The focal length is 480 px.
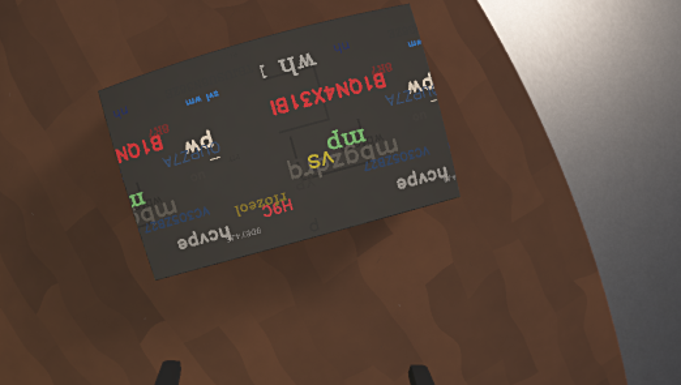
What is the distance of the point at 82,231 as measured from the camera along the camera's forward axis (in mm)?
358

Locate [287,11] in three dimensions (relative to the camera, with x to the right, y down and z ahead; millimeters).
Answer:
(-39, -146, 363)

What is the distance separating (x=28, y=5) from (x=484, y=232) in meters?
0.445

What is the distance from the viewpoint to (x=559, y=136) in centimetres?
116.9

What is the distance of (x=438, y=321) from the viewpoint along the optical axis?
0.406 m

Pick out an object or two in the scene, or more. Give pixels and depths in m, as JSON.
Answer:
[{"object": "box", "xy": [281, 140], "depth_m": 0.309}]

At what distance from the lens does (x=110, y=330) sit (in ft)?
1.209

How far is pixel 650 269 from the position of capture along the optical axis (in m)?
1.256

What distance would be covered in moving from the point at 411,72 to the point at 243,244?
0.533ft

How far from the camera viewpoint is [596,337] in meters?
0.432

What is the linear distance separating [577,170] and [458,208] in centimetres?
95.9

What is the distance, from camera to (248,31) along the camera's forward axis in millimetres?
361

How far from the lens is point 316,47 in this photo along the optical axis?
0.306 metres

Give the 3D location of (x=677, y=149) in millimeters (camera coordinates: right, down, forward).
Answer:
(1049, -156, 1231)
